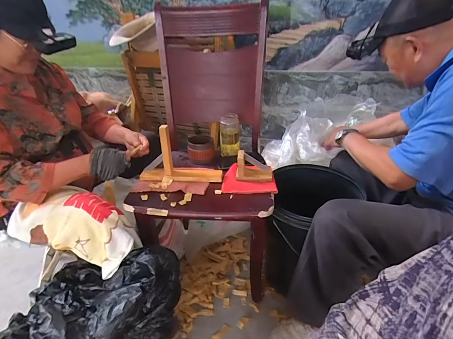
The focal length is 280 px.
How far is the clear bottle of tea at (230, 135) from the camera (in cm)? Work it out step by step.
Opposite edges: (229, 113), (230, 156)
True size: about 15.9 cm
Apparent size = sqrt((230 - 229)^2 + (156 - 113)^2) = 43 px
Distance from the camera = focal length * true size / apparent size = 280 * 15.9 / 43 = 103.5 cm
